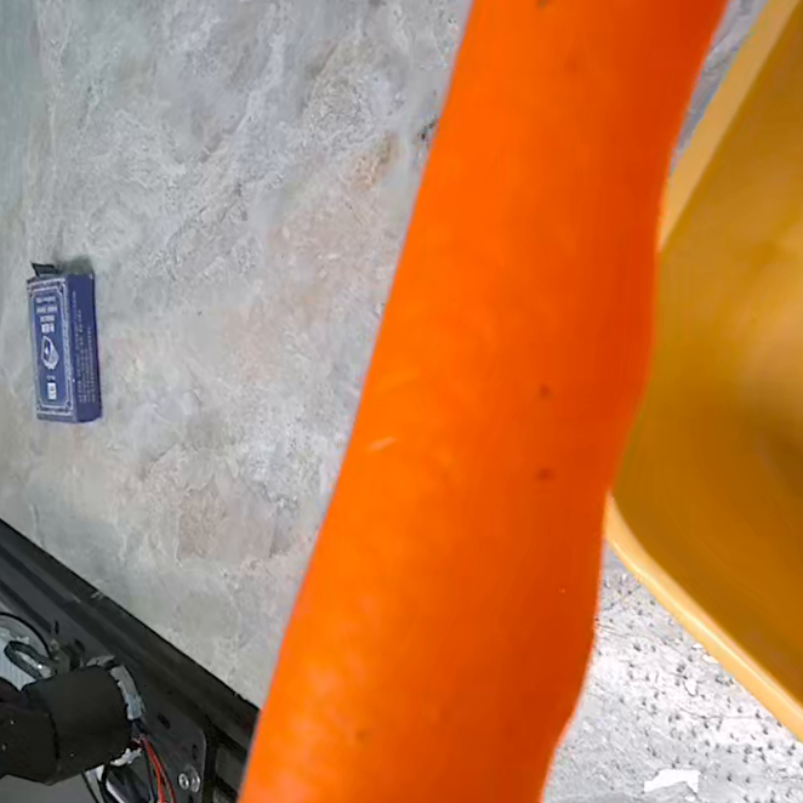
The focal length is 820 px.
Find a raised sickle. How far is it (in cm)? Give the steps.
Position in the image: (462, 431)
Endpoints: (339, 478), (603, 535)
Span in the image = √((603 − 339)² + (535 − 478)²) = 270 px
True span ≈ 2.4 cm
Distance = focal length × true span ÷ span in the image = 820 × 2.4 ÷ 270 = 7.3 cm
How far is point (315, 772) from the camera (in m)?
0.073
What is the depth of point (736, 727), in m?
0.279
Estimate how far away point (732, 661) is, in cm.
20.5
